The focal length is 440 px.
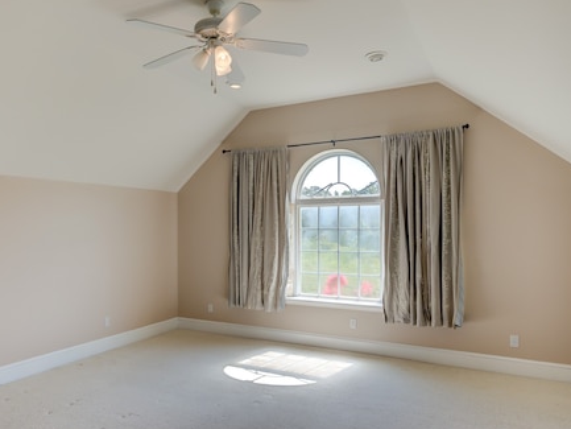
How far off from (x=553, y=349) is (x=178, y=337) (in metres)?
4.20

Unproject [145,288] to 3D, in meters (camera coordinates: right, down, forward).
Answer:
(-1.89, 1.00, 5.69)

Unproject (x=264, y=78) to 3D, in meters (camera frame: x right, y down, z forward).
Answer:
(-0.23, -1.40, 4.56)

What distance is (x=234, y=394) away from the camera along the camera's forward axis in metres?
3.79

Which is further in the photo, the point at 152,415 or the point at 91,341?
the point at 91,341

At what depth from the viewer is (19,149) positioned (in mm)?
3826

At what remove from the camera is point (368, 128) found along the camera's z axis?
17.1 feet

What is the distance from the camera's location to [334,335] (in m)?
5.32

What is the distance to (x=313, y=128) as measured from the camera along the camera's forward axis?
216 inches

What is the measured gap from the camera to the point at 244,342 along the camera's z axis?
18.1 ft

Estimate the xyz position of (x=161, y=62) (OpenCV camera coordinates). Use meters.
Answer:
(-0.86, -1.04, 2.97)

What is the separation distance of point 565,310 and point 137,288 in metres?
4.73

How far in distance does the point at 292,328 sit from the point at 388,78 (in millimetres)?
3118

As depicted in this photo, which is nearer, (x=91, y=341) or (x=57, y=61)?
(x=57, y=61)

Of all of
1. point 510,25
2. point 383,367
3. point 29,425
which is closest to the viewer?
point 510,25

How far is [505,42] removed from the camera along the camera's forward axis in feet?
9.02

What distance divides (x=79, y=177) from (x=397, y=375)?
3.96 meters

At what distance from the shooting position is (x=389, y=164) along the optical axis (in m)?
4.98

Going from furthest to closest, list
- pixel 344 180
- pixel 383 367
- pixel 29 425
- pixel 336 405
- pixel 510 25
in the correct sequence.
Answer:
pixel 344 180 → pixel 383 367 → pixel 336 405 → pixel 29 425 → pixel 510 25

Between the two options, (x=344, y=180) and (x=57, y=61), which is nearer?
(x=57, y=61)

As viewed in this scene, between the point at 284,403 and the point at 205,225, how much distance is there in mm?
3085

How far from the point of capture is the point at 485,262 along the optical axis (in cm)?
466

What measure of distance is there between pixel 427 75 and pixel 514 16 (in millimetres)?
2371
